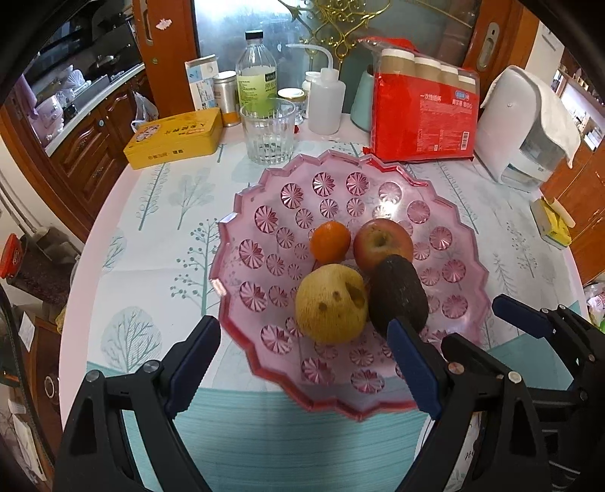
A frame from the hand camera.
(1) between the squeeze bottle at pixel (326, 101) and the spotted yellow pear at pixel (331, 304) which is further from camera
1: the squeeze bottle
2: the spotted yellow pear
Solution: 1: the squeeze bottle
(2) Distance of the tangerine at pixel (330, 242) from the lens?
1: 9.2 inches
2: 4.7 inches
Solution: 1: 9.2 inches
(3) The round table at pixel (151, 235) is how far from the camera?
1: 5.1 inches
2: 22.9 inches
3: 10.8 inches
4: 2.4 inches
Solution: 3: 10.8 inches
(4) Report the depth value at the dark avocado at pixel (397, 298).
1: 4.6 inches
2: 7.0 inches
Solution: 2: 7.0 inches
(5) How far apart, point to point, are the point at (152, 133) and the yellow tin at pixel (174, 136)?
1: 1.5 inches
2: 2.6 inches
3: 4.7 inches
Solution: 2: 2.6 inches
(6) Tell me the distance from the viewpoint to the red apple at pixel (382, 242).
1: 5.2 inches
2: 8.5 inches
3: 14.2 inches
Solution: 2: 8.5 inches
(7) What distance is there between the spotted yellow pear at pixel (331, 304) and the tangerine at pixel (330, 242)?
1: 1.8 inches
2: 3.2 inches
Solution: 2: 3.2 inches
(8) How much distance separates the camera from the yellow tin at pixel (174, 136)?
1: 20.8 inches
2: 12.3 inches
Solution: 2: 12.3 inches
